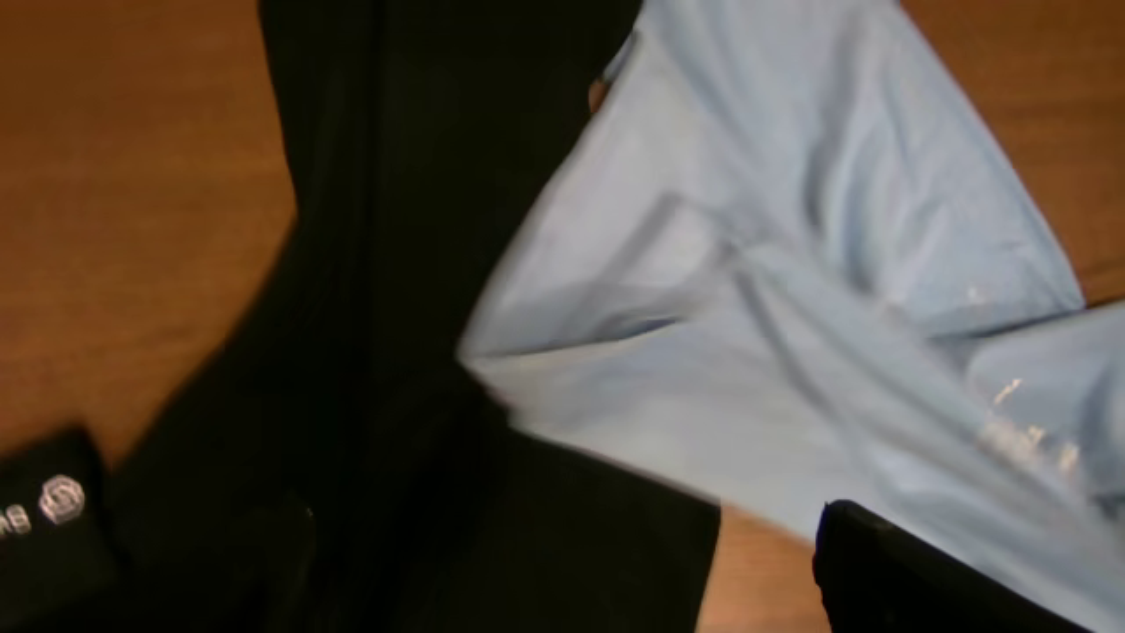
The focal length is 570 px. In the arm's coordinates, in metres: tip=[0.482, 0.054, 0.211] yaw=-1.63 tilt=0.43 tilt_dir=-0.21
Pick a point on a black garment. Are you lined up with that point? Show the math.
Black garment: at (334, 502)
Spot straight below the gripper: (534, 368)
Offset right in the image ≈ -0.102 m
Offset up in the image ≈ -0.068 m
Image right, in the arm's axes = (cos(yaw), sin(yaw)) = (cos(-1.63), sin(-1.63)) = (-0.059, -0.998)
Image up, in the arm's axes = (-sin(yaw), cos(yaw)) = (0.998, -0.059)
Move = offset right * image right + offset up * image up = -0.102 * (-0.059, -0.998) + (-0.068) * (0.998, -0.059) = (-0.062, 0.106) m
New position = tip + move = (0.482, 0.054) + (-0.062, 0.106) = (0.420, 0.160) m
Distance to move = sqrt((-0.062)^2 + 0.106^2) = 0.123 m
Lined up (within 0.02 m)? 0.123 >= 0.02, so no
